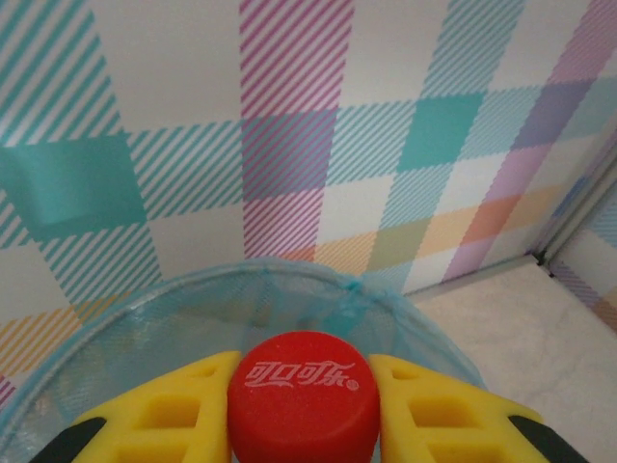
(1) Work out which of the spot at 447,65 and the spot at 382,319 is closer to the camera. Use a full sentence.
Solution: Of the spot at 447,65 and the spot at 382,319, nearest the camera position is the spot at 382,319.
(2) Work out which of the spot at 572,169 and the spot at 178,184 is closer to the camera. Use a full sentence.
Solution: Of the spot at 572,169 and the spot at 178,184, nearest the camera position is the spot at 178,184.
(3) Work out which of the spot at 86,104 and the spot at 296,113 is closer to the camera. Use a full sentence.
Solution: Of the spot at 86,104 and the spot at 296,113, nearest the camera position is the spot at 86,104.
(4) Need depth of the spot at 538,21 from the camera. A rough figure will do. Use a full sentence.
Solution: The camera sees the spot at 538,21 at a depth of 35 cm.
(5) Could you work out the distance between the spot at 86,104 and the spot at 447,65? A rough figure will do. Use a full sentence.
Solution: The segment joining the spot at 86,104 and the spot at 447,65 has a length of 30 cm.
